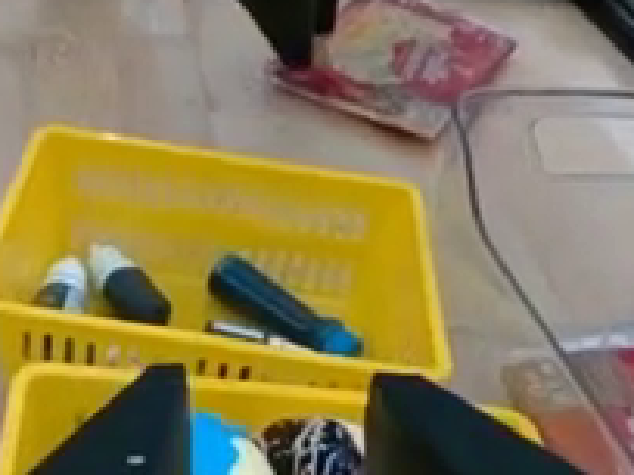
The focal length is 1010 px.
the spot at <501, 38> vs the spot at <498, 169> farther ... the spot at <501, 38>
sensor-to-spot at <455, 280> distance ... 45.9 centimetres
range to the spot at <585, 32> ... 72.9 centimetres
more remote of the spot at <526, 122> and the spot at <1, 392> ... the spot at <526, 122>
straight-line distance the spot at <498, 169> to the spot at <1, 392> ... 29.9 centimetres
